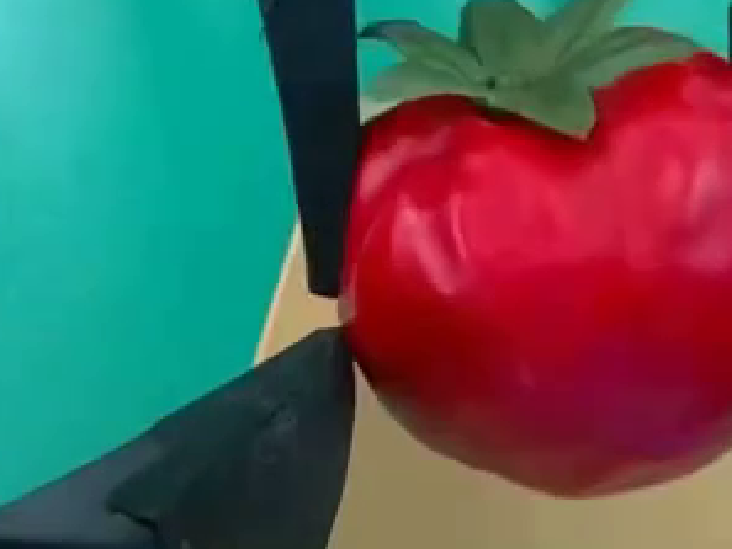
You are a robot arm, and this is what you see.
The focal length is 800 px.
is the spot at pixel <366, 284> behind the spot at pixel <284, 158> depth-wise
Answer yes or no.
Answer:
no
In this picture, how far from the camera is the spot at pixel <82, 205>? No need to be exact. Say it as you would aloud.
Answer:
thirty-six centimetres
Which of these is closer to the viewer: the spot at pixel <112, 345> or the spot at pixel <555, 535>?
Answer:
the spot at pixel <555, 535>
